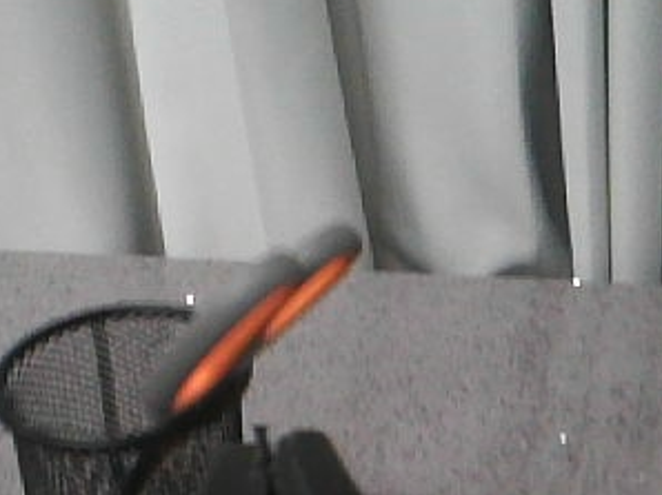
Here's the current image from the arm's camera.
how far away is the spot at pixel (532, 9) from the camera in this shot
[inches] Roughly 23.7 in.
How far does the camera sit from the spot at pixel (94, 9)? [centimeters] Roughly 63.2 cm.
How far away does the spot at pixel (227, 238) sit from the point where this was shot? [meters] Roughly 0.656 m.
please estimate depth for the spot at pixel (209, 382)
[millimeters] Roughly 316 mm.
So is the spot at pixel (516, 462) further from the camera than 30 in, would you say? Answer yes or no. No.
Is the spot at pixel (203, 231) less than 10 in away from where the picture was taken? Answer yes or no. No.
